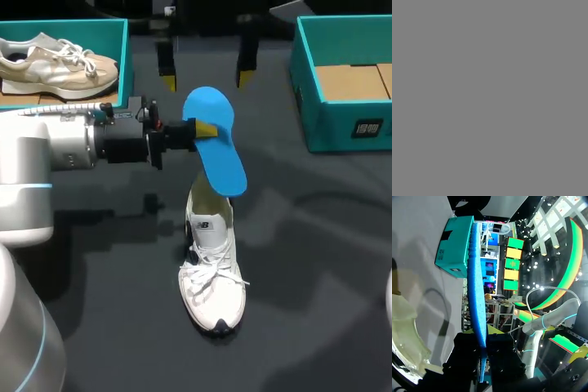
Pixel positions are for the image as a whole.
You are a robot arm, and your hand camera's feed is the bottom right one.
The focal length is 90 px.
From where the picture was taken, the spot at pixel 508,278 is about 665.4 centimeters away.
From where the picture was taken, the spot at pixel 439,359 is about 31.7 centimeters away.
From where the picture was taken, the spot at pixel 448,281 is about 50.5 centimeters away.
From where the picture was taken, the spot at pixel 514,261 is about 645.0 centimeters away.
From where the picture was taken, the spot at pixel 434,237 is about 24.9 centimeters away.
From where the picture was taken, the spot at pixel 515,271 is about 660.1 centimeters away.
